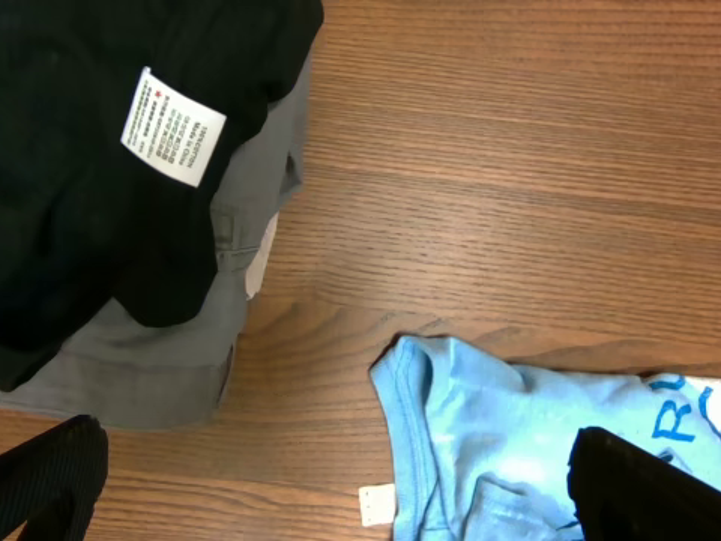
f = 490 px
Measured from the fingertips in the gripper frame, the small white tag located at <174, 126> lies 2.0 in to the left, 1.8 in up and 3.4 in forward.
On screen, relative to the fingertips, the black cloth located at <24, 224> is higher.
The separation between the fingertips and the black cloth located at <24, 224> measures 5.6 in.
